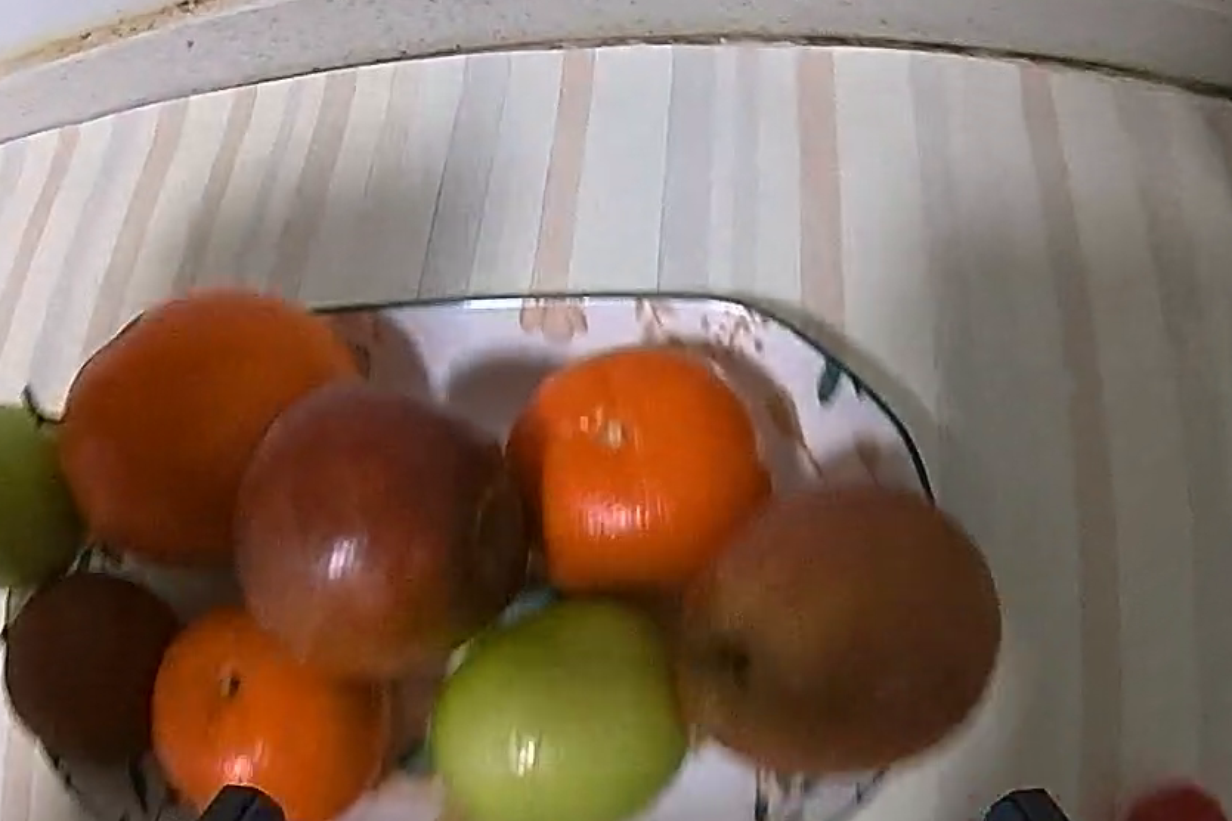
To get to the big orange at (x=164, y=418) in this view, which way must the dark red apple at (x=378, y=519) slide, left or right?
left

Is the dark red apple wider than a width of 5in?
no

